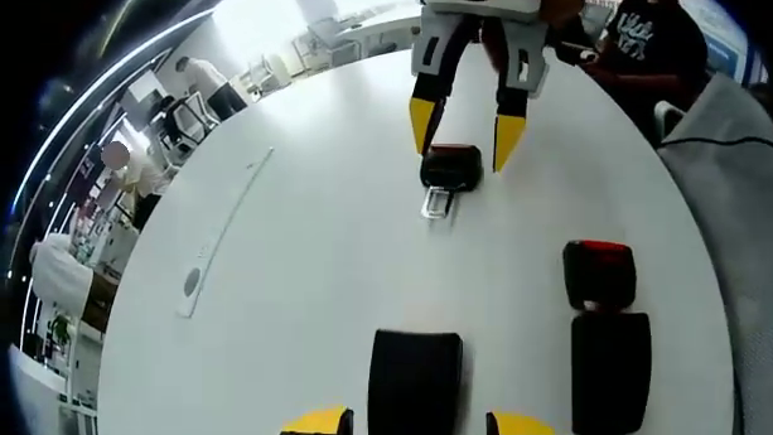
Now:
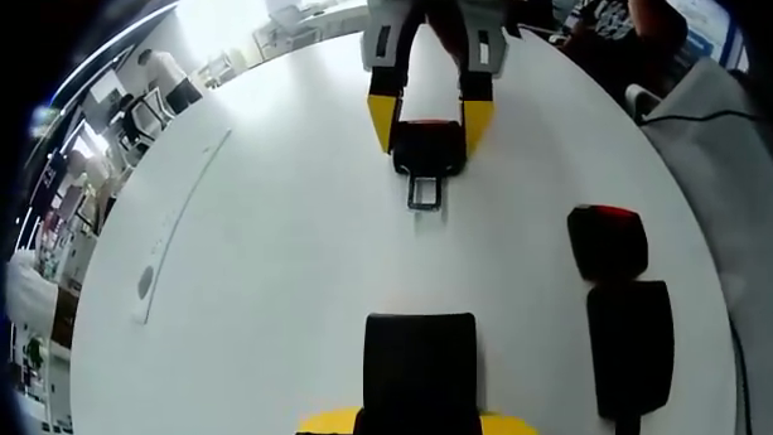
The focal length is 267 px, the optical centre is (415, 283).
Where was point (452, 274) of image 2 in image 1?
[454, 294]
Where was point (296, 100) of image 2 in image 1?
[335, 120]
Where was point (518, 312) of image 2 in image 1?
[508, 331]
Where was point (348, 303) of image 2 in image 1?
[364, 315]
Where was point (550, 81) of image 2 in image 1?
[574, 104]
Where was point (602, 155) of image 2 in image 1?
[615, 182]
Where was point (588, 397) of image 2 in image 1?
[564, 414]
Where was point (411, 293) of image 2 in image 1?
[418, 307]
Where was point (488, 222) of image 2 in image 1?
[492, 249]
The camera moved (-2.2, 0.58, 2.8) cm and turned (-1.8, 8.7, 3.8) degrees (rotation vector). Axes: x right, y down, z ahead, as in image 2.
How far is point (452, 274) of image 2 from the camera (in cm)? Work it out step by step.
Match in image 1: (454, 294)
Lens distortion: small
Corrected for the turn = (454, 294) rotated by (1.8, -8.7, -3.8) degrees = (414, 284)
Shift in x = 414 − 452 = -38 px
Pixels from centre = 414 − 415 = -1 px
Depth = (focal length × move right − pixels from centre × move ahead) / shift = (267 × (-2.2) − (-1) × 2.8) / (-38) = (-587.4 − (-2.8)) / (-38) = -584.6 / (-38) = 15.4 cm
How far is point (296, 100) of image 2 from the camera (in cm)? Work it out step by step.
Match in image 1: (335, 120)
Lens distortion: too large to triangulate
Depth by eye ≈ 26.7 cm
